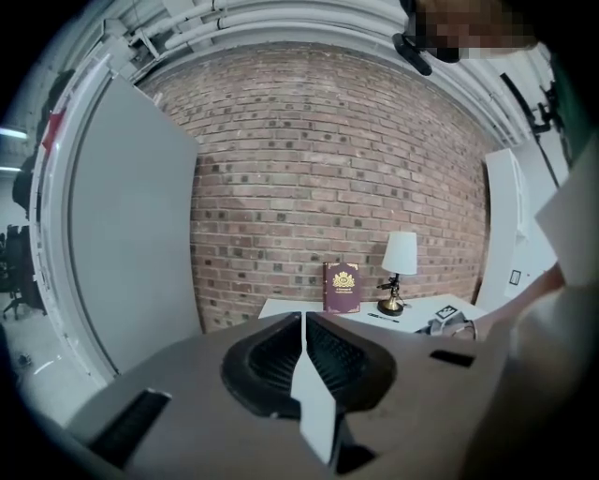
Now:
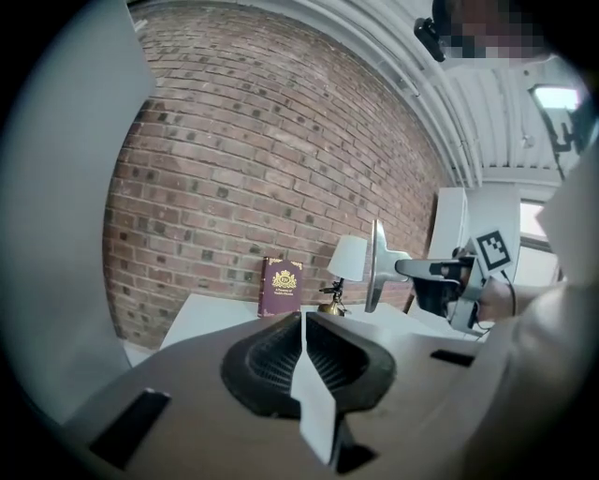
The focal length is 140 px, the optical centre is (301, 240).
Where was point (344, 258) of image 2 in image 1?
[396, 254]
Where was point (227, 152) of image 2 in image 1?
[277, 184]
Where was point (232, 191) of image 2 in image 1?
[288, 214]
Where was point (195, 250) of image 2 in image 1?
[267, 265]
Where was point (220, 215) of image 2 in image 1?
[283, 234]
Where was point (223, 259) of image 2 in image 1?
[290, 268]
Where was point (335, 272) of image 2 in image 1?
[389, 268]
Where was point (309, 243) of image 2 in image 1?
[361, 244]
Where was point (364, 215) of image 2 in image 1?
[411, 206]
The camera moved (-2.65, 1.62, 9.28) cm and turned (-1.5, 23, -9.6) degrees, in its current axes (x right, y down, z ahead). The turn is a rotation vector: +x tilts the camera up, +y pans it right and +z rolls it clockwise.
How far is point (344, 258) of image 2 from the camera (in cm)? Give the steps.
In image 1: (396, 254)
Lens distortion: too large to triangulate
Estimated depth ≈ 54.6 cm
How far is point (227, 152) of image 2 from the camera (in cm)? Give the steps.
In image 1: (277, 184)
Lens distortion: too large to triangulate
Estimated depth ≈ 43.4 cm
